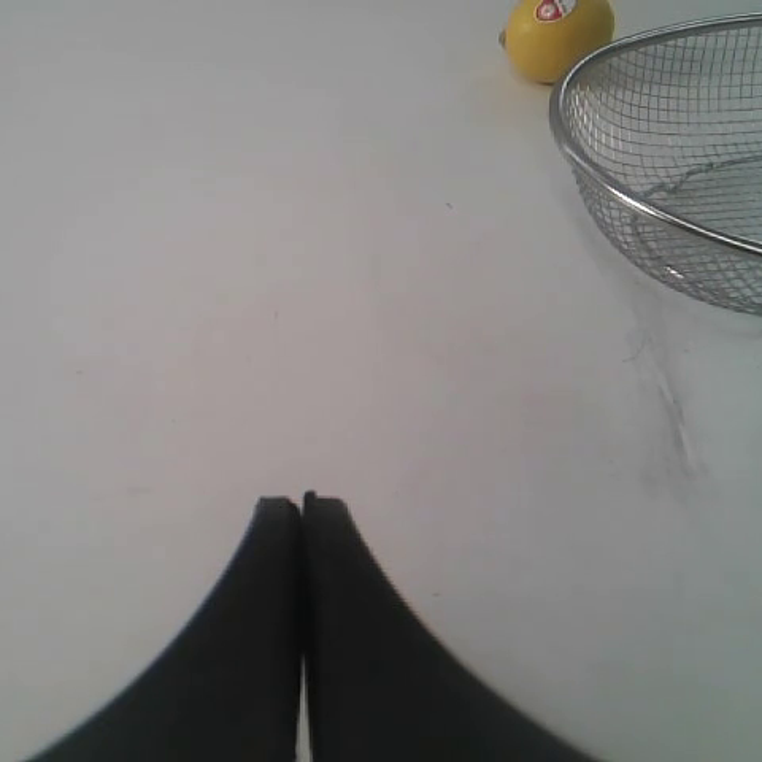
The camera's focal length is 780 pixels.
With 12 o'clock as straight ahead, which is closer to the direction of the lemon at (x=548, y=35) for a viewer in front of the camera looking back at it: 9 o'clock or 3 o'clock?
9 o'clock
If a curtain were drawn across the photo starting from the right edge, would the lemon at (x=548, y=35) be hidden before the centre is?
yes
